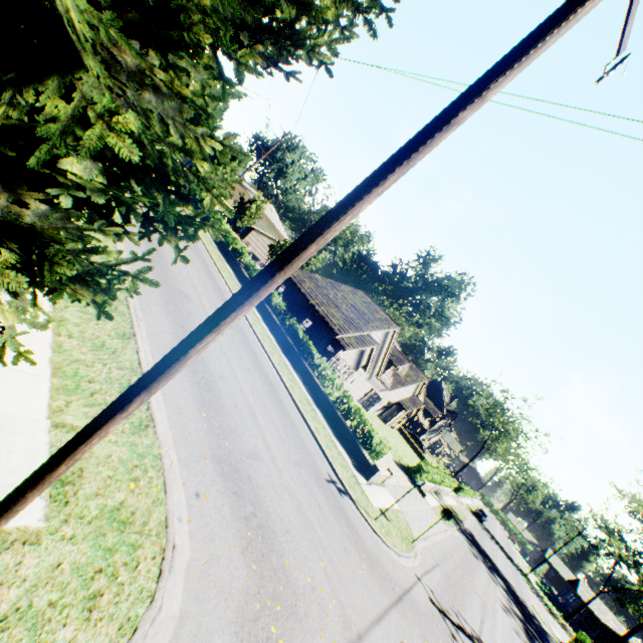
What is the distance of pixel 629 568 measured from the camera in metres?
54.0

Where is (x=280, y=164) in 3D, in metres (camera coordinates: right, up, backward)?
(-9.96, 38.48, -78.69)

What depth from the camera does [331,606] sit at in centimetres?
710

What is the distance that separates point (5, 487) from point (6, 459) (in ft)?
1.21

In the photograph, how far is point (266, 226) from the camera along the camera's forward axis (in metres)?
62.5

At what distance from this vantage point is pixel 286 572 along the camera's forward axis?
6.73m

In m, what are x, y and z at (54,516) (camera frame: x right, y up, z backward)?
(-3.26, -2.39, -3.93)

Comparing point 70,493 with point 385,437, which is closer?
point 70,493

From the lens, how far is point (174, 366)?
2.96 meters

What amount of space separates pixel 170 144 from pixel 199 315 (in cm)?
1100

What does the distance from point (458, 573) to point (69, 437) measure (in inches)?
852

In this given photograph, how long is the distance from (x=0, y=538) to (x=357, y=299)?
27218mm

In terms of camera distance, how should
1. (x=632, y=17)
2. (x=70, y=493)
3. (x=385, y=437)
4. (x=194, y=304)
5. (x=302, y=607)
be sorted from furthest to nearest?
1. (x=385, y=437)
2. (x=194, y=304)
3. (x=302, y=607)
4. (x=70, y=493)
5. (x=632, y=17)

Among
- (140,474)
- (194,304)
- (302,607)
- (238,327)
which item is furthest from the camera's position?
(238,327)

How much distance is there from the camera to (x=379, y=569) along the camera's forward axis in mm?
10344

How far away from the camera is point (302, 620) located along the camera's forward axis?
6.14 meters

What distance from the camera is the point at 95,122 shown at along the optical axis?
220 cm

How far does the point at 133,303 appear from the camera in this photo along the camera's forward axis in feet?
31.3

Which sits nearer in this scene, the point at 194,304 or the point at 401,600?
the point at 401,600

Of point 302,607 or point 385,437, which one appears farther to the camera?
point 385,437

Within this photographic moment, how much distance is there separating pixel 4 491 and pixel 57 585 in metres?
1.22

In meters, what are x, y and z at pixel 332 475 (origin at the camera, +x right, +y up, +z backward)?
(0.42, -6.19, -12.90)

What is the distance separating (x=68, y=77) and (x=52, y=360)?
15.9 feet
